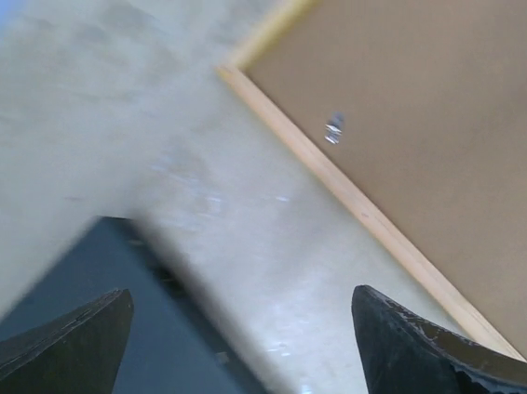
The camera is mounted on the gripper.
how far till the fingertips are even with the small metal clip @ <334, 124>
Give it in mm.
=> around 189 mm
Figure out whether the small metal clip @ <334, 124> lies left or right of the hand.
=> right
